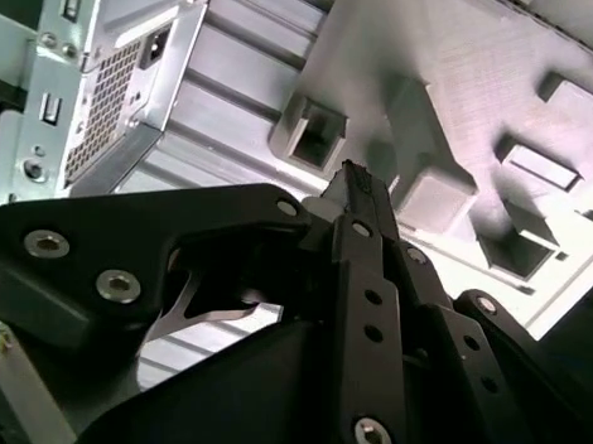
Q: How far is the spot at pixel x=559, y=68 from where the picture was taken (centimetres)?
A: 30.2 centimetres
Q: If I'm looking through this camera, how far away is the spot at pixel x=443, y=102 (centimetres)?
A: 32.0 centimetres
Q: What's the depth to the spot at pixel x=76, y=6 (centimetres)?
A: 15.4 centimetres
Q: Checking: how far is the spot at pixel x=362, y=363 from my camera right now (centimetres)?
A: 7.7 centimetres
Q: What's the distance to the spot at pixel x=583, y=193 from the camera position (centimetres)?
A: 34.3 centimetres
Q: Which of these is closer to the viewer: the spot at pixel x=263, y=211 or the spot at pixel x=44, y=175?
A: The spot at pixel x=263, y=211
